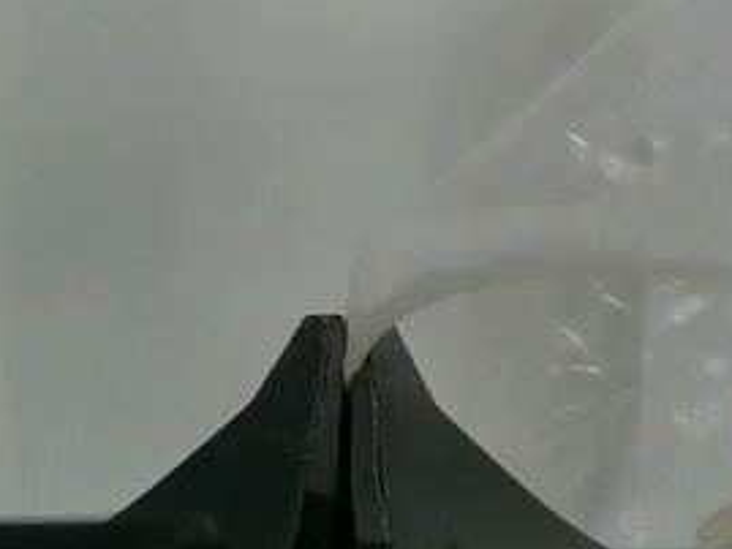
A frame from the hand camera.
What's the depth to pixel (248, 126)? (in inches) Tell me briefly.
The estimated depth of pixel (248, 126) from the camera is 14 inches.

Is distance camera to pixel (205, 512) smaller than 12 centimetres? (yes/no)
Yes

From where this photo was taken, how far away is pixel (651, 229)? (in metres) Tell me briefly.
The camera is separated from pixel (651, 229) by 0.39 metres.

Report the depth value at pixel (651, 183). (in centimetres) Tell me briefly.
The estimated depth of pixel (651, 183) from the camera is 40 centimetres.

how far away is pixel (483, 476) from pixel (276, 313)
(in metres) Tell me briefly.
The real-world distance between pixel (276, 313) and pixel (483, 476) is approximately 0.26 metres.

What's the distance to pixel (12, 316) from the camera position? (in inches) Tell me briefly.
From where the picture was taken, pixel (12, 316) is about 13 inches away.

